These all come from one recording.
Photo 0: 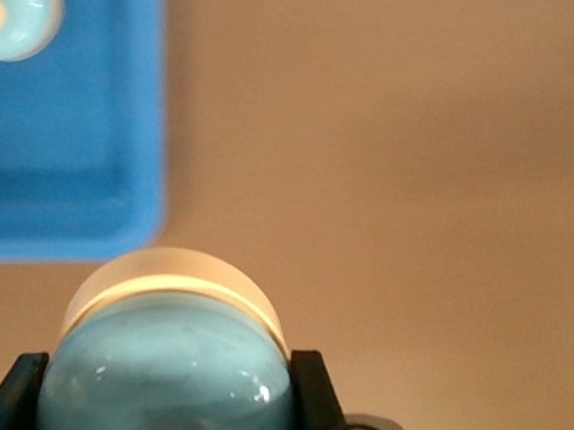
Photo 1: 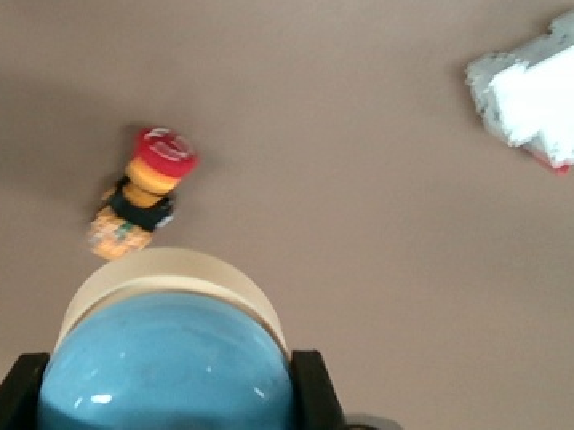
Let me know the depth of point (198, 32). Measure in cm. 33.8
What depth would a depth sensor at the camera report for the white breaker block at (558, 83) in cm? 34.2
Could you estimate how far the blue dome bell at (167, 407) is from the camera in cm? 12.3
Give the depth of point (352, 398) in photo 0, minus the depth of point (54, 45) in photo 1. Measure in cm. 17.2
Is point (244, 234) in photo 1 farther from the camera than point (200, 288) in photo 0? Yes.
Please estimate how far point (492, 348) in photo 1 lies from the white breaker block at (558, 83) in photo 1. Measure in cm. 19.6
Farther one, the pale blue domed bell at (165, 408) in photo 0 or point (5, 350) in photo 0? point (5, 350) in photo 0
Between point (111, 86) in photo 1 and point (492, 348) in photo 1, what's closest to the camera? point (111, 86) in photo 1
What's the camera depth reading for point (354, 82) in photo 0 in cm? 38.1
